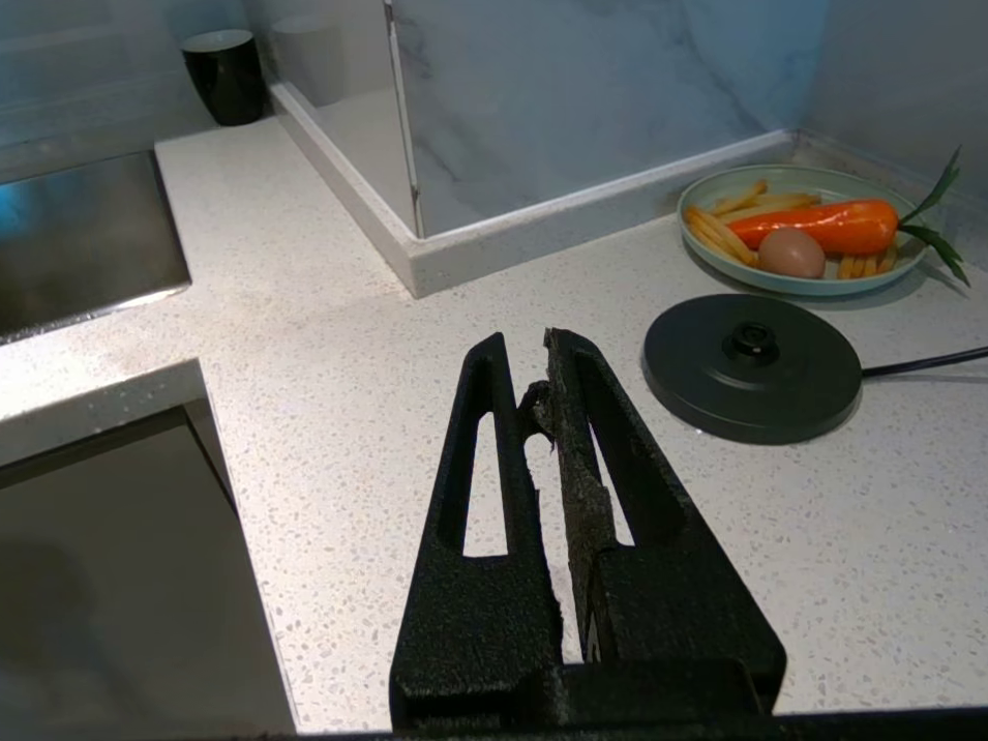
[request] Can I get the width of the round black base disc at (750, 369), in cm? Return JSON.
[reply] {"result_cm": 13.4}
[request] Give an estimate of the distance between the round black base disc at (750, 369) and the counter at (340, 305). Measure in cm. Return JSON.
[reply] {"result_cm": 31.3}
